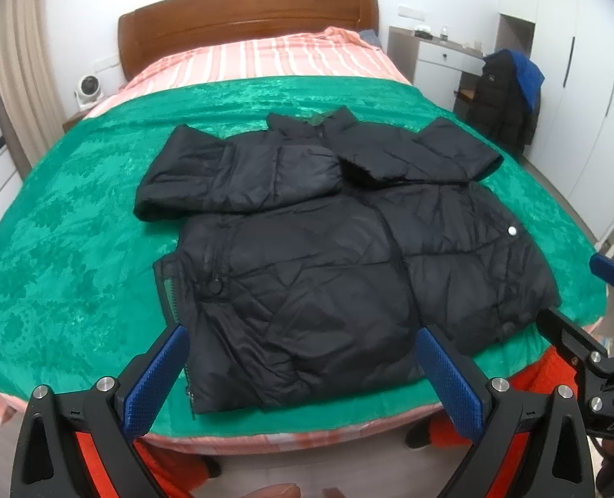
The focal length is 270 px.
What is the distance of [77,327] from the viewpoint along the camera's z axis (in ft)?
0.84

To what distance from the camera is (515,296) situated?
10.37 inches

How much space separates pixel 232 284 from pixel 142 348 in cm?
13.9

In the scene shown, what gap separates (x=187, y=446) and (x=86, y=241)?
371mm

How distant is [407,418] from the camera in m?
0.26

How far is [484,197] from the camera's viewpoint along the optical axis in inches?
14.02

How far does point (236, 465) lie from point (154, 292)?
59.0cm

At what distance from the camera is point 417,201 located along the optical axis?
0.35 m

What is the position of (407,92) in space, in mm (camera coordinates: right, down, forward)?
(431, -667, 961)

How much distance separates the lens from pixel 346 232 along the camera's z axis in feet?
1.01

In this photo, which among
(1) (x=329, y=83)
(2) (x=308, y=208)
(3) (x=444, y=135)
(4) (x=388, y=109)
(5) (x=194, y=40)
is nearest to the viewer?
(2) (x=308, y=208)

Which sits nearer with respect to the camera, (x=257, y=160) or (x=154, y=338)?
(x=154, y=338)

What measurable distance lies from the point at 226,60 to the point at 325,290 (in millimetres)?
1578

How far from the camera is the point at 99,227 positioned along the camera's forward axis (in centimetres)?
38.1

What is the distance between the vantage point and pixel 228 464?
547 mm

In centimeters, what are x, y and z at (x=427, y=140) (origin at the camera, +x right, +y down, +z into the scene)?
(24.8, -22.5, 48.7)

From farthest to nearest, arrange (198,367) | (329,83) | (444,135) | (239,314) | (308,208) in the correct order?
1. (329,83)
2. (444,135)
3. (308,208)
4. (239,314)
5. (198,367)

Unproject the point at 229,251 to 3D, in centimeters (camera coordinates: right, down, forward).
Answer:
(-8.0, 0.2, 27.3)

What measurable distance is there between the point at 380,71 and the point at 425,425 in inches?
66.32

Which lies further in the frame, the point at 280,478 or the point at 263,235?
the point at 280,478

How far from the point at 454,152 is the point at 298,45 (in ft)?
4.95

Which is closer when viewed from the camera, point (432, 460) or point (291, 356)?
point (291, 356)

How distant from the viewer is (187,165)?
1.247 feet
